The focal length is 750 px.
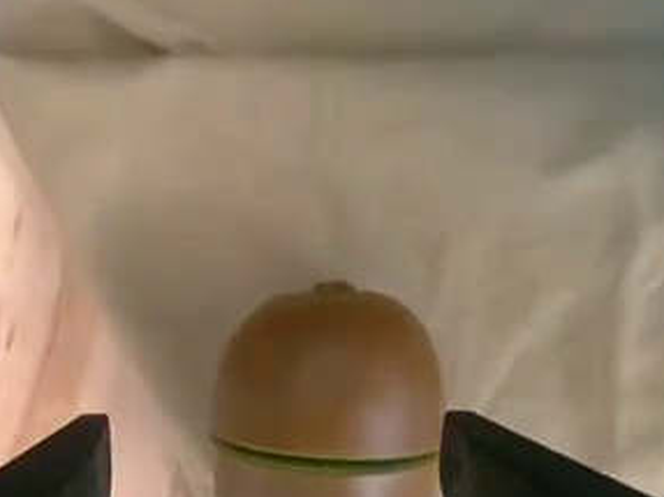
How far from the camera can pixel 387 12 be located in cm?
18.1

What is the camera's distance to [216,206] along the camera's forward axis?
181mm

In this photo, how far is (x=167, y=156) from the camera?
0.603 ft

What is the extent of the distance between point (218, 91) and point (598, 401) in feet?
0.37

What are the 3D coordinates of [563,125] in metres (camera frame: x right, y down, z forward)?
(0.050, -0.027, 0.180)

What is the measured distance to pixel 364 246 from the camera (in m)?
0.18

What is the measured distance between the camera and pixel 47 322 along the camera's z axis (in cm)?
19.3

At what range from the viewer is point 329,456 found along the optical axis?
144 mm

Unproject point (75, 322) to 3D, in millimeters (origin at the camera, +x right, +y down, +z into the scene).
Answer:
(-69, 20, 193)

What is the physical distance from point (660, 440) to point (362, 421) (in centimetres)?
7.9

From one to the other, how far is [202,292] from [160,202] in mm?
25

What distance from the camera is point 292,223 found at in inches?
6.92

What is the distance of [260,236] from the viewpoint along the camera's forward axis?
0.18 metres

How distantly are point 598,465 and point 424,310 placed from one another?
55 mm

